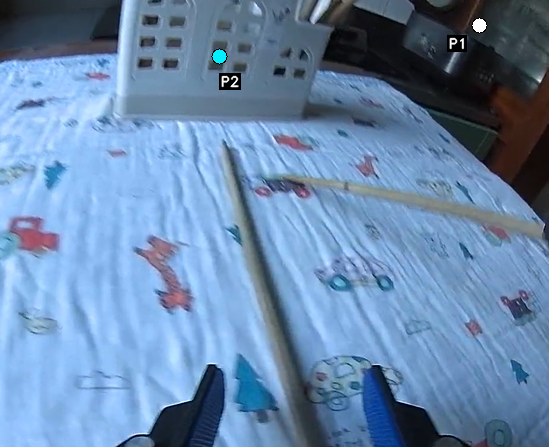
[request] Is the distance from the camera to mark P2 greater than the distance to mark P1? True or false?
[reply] false
